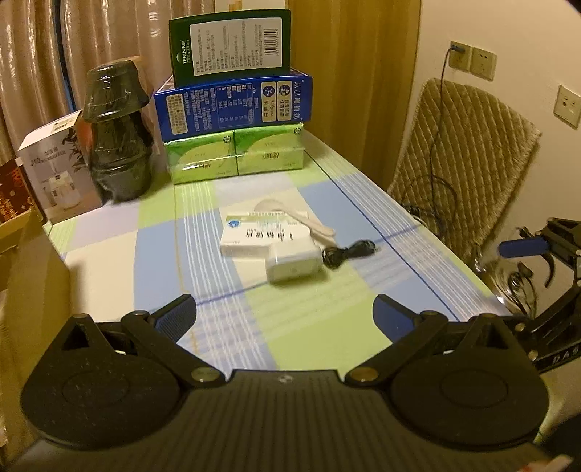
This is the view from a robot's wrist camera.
Am I right that the green box @ [230, 45] is closer to the camera than the spot at [200, 109], or not?
=> yes
Which is closest to the camera between the spot at [500, 115] and the desk @ [308, 326]?
=> desk @ [308, 326]
what is distance of the spot at [369, 39] to the camera
In metres, please. Leave out the unit.
=> 0.624
How far away from the viewer does the spot at [143, 368] sit in metres? Leave out the unit.
=> 0.057
